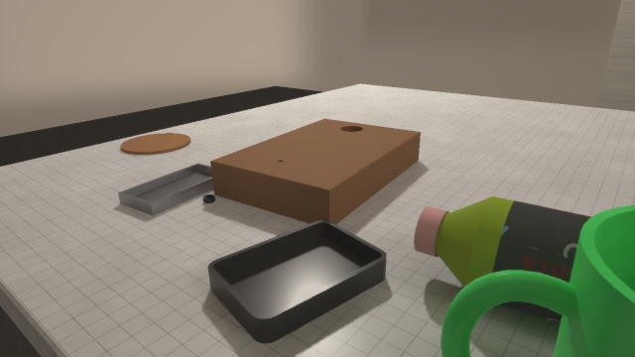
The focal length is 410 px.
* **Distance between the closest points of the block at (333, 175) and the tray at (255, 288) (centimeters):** 1.5 centimeters
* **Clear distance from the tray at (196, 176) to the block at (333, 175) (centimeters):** 1.2 centimeters
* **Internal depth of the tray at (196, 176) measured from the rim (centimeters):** 0.8 centimeters
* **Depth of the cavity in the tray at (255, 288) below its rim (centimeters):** 1.3 centimeters
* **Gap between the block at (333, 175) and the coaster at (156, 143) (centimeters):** 14.9 centimeters
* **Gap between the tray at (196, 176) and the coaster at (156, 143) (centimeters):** 9.6 centimeters
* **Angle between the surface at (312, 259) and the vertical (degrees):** 90 degrees
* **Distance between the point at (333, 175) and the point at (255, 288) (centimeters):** 12.6 centimeters
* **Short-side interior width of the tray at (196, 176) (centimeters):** 4.1 centimeters
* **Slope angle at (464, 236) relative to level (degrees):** 63 degrees
